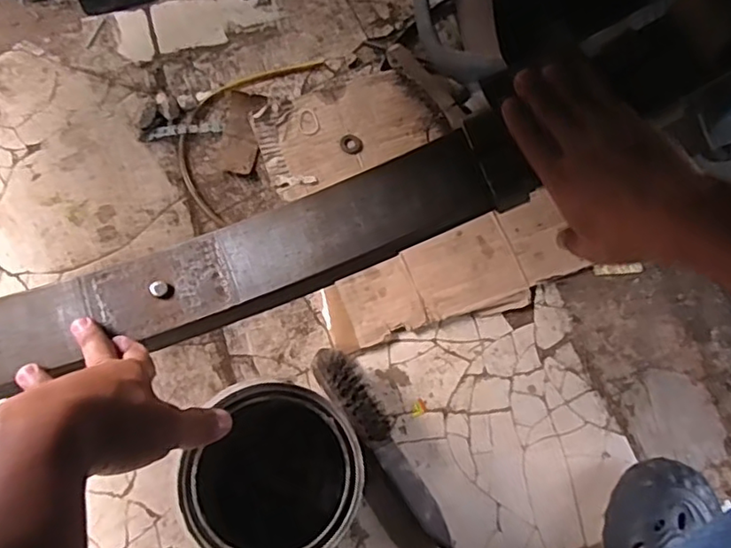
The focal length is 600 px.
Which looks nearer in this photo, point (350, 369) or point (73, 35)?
point (350, 369)

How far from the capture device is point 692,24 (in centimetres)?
40.0

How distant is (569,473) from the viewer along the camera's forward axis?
648 millimetres

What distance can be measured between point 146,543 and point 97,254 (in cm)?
32.6

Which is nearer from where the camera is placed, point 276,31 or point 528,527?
point 528,527

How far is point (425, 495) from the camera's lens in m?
0.62

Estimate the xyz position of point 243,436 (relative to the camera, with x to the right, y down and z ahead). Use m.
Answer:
(-0.126, 0.168, 0.621)

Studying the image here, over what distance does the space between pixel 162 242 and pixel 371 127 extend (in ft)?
0.97

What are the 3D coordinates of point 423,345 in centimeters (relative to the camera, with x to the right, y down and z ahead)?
(6.7, 8.3, 69.5)

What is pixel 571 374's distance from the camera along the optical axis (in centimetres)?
69.4

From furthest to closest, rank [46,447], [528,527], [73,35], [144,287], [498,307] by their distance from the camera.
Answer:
[73,35] > [498,307] > [528,527] > [144,287] > [46,447]

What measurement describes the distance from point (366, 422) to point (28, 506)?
1.359ft

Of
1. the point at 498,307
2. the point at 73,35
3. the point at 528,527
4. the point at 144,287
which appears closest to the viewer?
the point at 144,287

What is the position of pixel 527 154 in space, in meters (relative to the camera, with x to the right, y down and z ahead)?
(0.117, -0.086, 0.435)

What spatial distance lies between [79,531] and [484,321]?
1.733 feet

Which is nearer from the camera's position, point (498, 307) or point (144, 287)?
point (144, 287)

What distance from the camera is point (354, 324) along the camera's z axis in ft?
2.26

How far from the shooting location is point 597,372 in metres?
0.70

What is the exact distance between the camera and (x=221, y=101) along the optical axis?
0.78 meters

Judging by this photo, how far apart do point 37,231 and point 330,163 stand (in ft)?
1.18

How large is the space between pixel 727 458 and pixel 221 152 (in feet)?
2.24

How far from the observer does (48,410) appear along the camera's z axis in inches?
10.44

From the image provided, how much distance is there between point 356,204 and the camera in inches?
18.17
